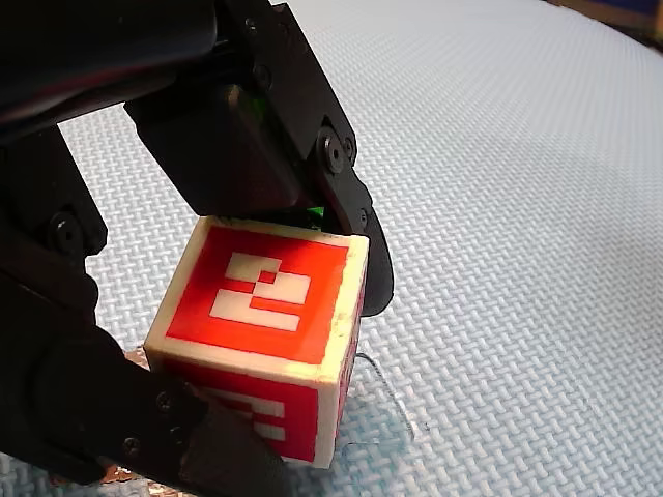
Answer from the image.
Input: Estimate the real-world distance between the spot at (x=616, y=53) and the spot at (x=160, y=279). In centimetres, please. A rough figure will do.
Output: 37 centimetres.
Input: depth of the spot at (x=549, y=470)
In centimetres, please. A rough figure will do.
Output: 16 centimetres.
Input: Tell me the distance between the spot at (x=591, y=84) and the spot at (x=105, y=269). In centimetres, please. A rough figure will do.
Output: 30 centimetres.
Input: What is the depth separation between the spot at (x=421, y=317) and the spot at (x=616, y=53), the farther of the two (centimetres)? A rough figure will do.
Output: 21 centimetres.
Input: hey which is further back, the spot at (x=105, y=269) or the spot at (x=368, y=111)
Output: The spot at (x=368, y=111).
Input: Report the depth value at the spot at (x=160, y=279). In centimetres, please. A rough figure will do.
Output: 20 centimetres.
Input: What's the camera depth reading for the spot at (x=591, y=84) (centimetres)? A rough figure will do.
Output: 35 centimetres.
